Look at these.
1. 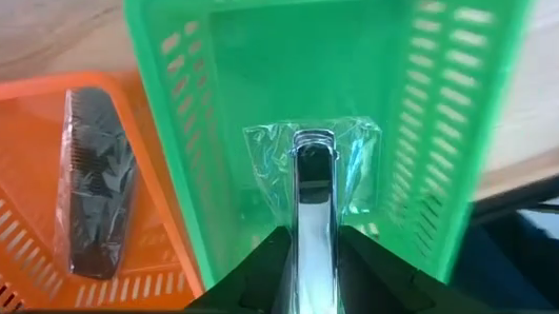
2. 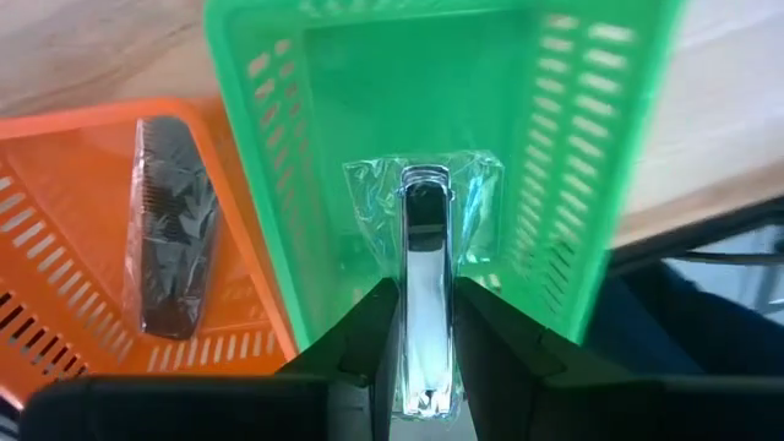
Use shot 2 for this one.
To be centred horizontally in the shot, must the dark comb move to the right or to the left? Right.
